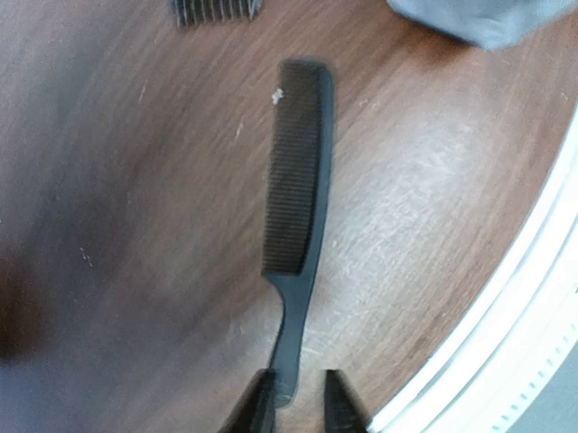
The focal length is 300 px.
Should the TCP slide left or right to align with the grey pouch @ (492, 24)?
=> right
how far forward along the gripper's axis is the black comb @ (300, 169) relative to the finger tips
Answer in m.
=> 0.077
what's the forward distance to the grey pouch @ (492, 24) from the fingertips along the gripper's pointing direction
Answer in m.
=> 0.060
What's the left-right and up-down distance between where the gripper is pointing and the black comb @ (300, 169)? Answer in m. Positive means left and down.
=> [+0.001, -0.053]
Compute the up-down displacement of the grey pouch @ (492, 24) from the gripper's pointing axis in the gripper's own frame. Answer in m. Use signs: + is down.
=> -0.128
